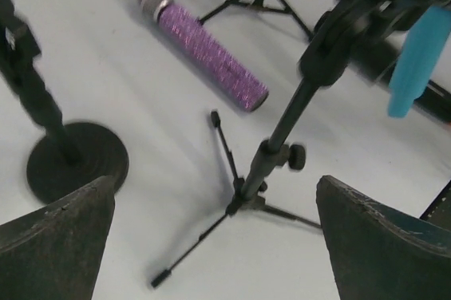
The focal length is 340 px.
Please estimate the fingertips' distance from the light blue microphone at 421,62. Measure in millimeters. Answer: 262
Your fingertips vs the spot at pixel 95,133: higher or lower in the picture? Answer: lower
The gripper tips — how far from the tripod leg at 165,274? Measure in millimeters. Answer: 235
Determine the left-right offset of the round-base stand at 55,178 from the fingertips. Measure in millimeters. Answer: left 175
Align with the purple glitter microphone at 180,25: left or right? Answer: left
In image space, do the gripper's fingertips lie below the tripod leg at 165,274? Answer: no
